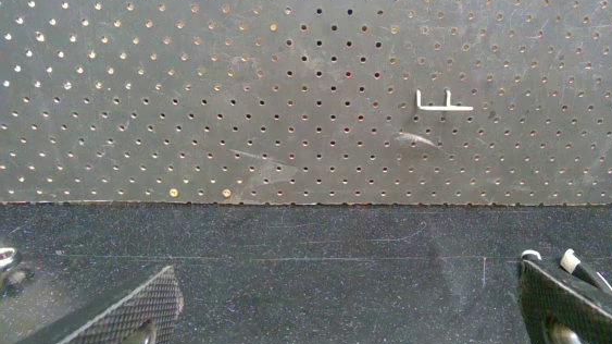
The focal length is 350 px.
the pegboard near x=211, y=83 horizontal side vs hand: left
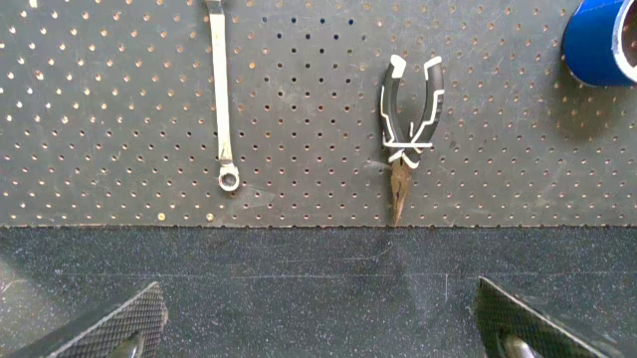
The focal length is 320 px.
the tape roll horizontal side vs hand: right
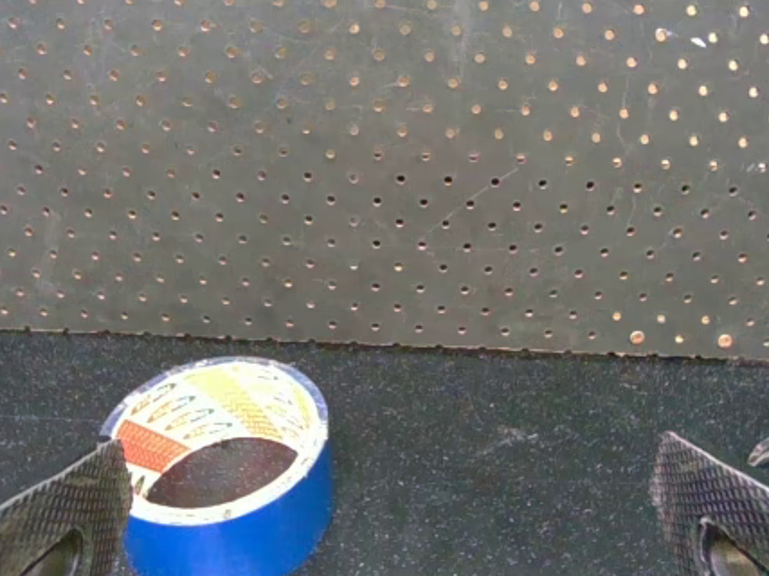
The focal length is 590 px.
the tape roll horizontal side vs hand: left
